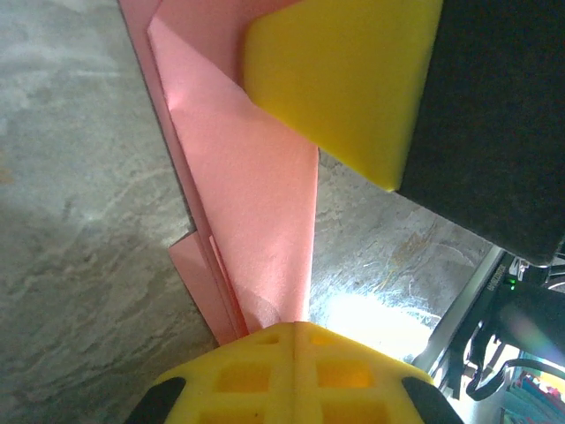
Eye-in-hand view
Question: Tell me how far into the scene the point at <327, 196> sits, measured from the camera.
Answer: About 4.3 inches.

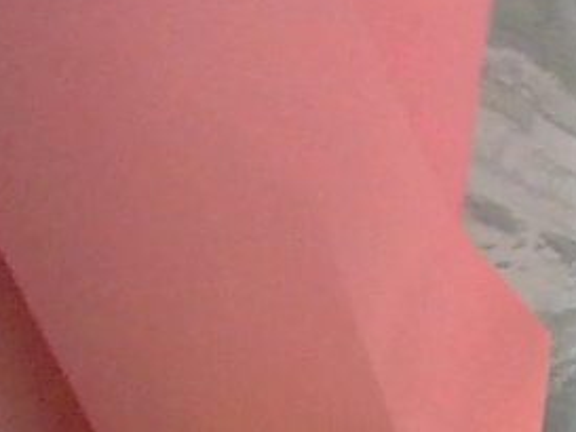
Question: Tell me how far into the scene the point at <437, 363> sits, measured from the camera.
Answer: About 3.6 inches.

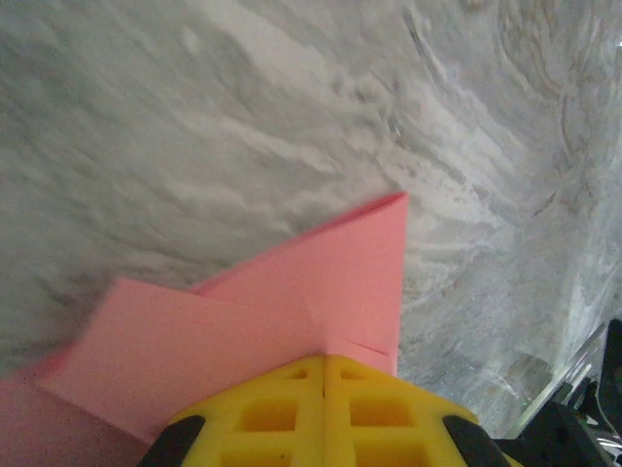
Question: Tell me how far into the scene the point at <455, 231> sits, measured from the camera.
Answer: About 4.7 inches.

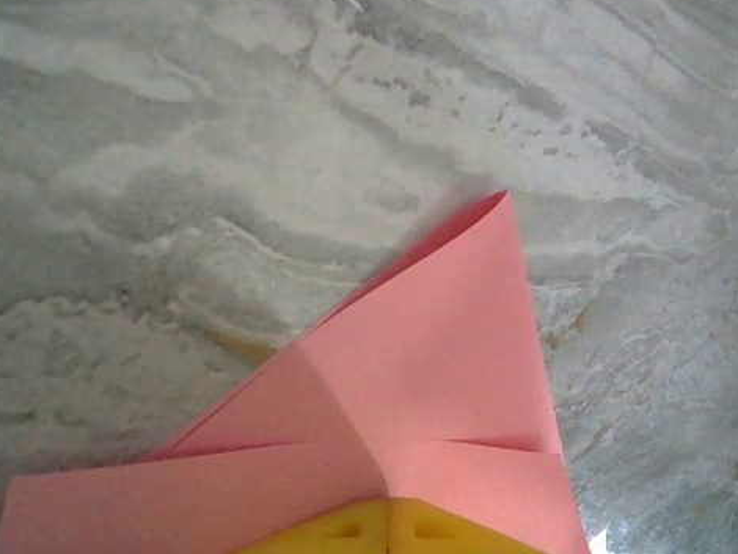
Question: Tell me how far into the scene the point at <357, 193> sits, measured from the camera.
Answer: About 2.8 inches.

